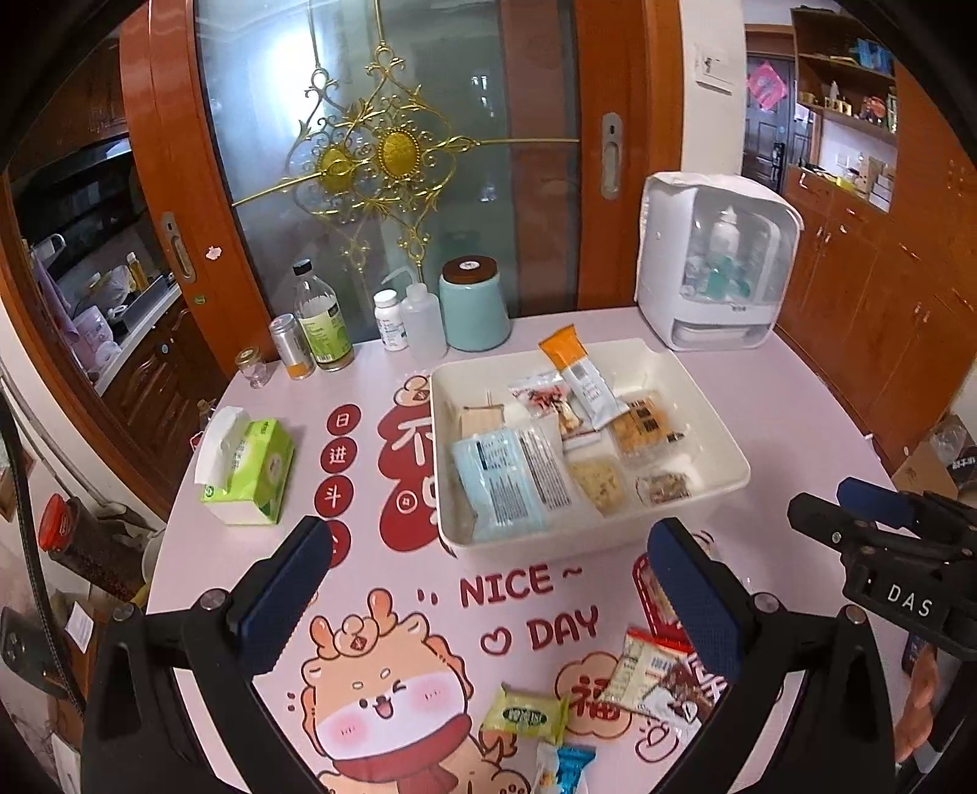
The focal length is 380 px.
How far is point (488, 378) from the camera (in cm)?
48.1
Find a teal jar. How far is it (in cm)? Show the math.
Position in the image: (473, 304)
Endpoints: (442, 308), (503, 299)
Size in pixels = √((503 - 442)² + (308 - 299)²) = 62 px
Physical size ≈ 9.7 cm
Depth = focal length · physical size / size in pixels = 380 · 9.7 / 62 = 59.5 cm
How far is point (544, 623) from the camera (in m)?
0.32
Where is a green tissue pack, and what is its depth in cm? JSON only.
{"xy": [252, 495], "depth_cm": 37.0}
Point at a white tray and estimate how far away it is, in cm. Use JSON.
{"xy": [710, 458], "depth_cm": 38.3}
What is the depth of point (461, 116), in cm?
44.7
